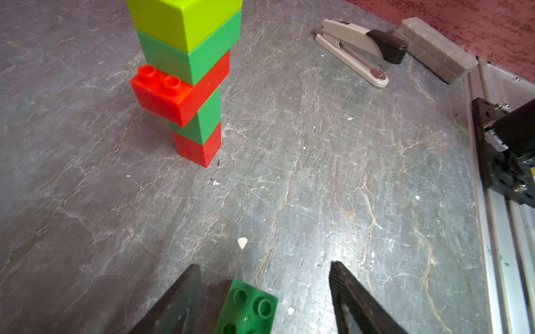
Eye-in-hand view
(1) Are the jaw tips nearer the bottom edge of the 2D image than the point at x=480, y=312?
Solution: no
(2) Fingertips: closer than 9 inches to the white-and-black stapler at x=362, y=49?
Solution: no
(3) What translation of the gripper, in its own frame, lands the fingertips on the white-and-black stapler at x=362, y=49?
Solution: right by 6.4 inches, then up by 4.3 inches, then forward by 11.9 inches
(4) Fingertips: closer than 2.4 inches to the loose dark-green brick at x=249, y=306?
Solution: yes
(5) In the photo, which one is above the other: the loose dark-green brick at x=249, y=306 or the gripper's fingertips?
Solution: the gripper's fingertips
